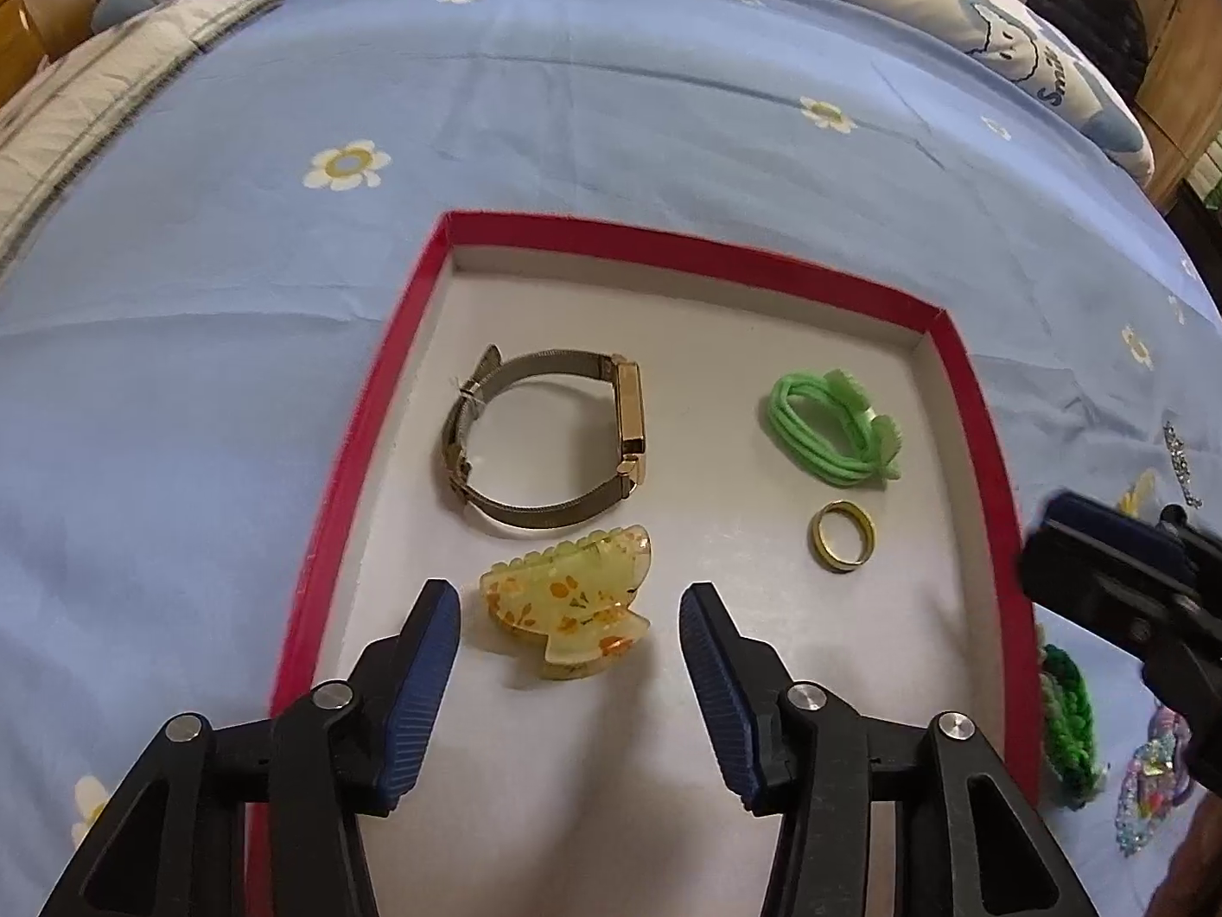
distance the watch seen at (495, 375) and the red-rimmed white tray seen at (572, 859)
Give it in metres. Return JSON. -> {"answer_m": 0.143}
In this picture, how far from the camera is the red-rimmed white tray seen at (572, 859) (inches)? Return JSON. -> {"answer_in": 4.3}
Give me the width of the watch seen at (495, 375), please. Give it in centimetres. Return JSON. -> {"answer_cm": 5.9}
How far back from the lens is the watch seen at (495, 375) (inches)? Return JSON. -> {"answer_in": 6.5}
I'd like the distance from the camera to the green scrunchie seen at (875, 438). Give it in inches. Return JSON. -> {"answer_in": 6.4}
